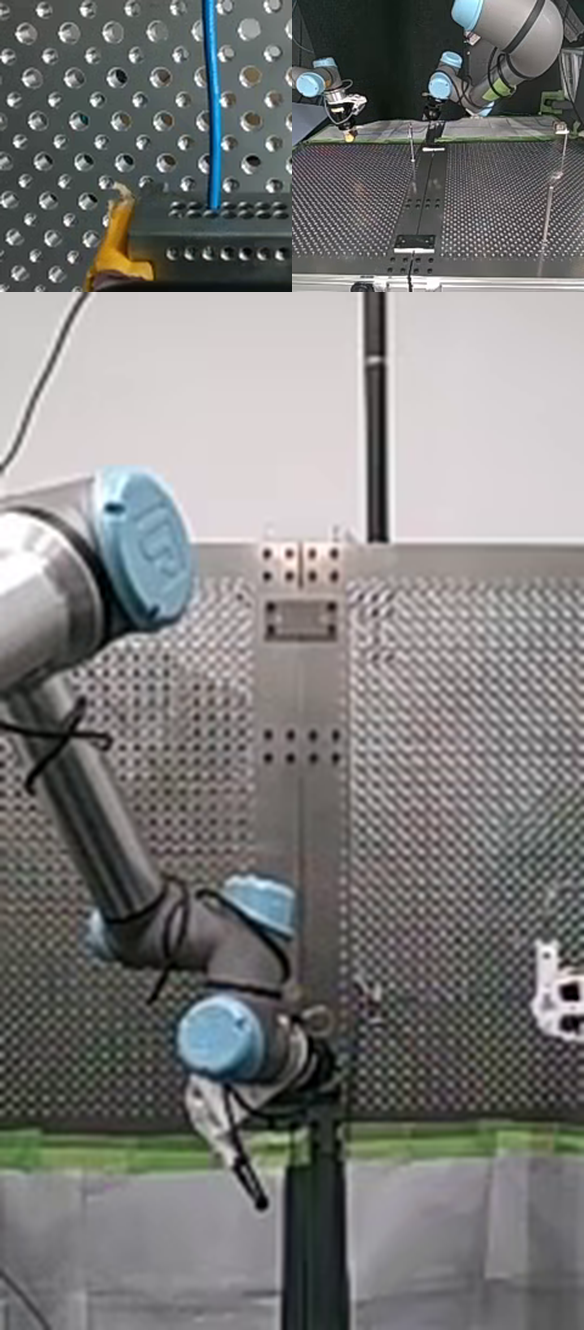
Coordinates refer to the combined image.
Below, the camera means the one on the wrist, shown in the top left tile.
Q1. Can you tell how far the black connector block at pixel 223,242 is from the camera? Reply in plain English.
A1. The black connector block at pixel 223,242 sits about 0.110 m away.

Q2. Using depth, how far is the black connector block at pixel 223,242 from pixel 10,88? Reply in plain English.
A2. Around 0.185 m, point to point.

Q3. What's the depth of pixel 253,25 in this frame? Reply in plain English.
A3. Roughly 0.235 m from the viewpoint.

